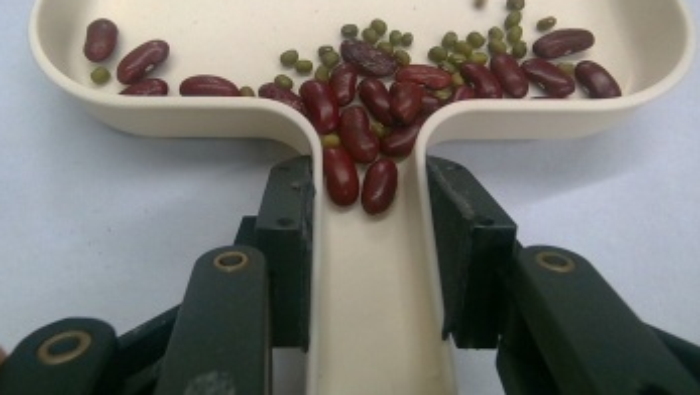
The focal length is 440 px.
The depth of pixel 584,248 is 122 millimetres.
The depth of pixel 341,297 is 95 millimetres.
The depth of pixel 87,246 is 105 millimetres.
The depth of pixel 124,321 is 99 millimetres.
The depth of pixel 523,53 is 126 millimetres.
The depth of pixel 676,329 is 116 millimetres.
